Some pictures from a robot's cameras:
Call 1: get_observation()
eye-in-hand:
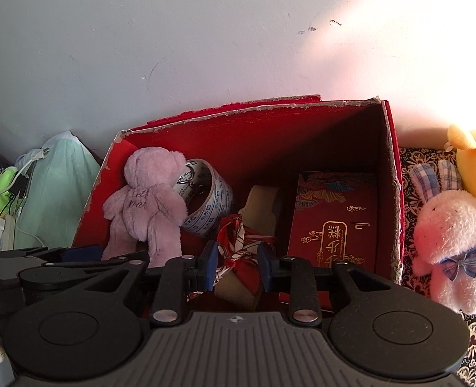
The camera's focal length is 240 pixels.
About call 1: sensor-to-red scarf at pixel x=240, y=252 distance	23.3 cm
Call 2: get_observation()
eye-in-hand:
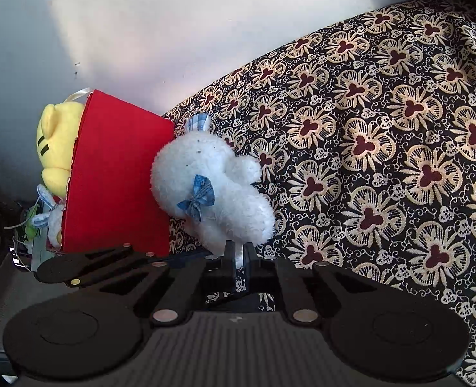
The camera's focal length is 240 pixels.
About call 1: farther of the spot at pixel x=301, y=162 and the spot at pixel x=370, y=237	The spot at pixel x=301, y=162
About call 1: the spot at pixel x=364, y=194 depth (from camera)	20.4 cm
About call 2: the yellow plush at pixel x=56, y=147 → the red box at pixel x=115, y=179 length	7.4 cm
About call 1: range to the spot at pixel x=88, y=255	21.0 cm
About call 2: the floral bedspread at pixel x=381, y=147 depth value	13.2 cm
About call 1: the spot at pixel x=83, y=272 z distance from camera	13.2 cm
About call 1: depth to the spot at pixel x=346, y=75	19.9 cm
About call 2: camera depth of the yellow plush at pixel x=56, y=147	17.7 cm
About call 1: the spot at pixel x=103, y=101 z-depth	32.6 cm
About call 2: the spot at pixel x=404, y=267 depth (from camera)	10.8 cm
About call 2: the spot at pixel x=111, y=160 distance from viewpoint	22.5 cm
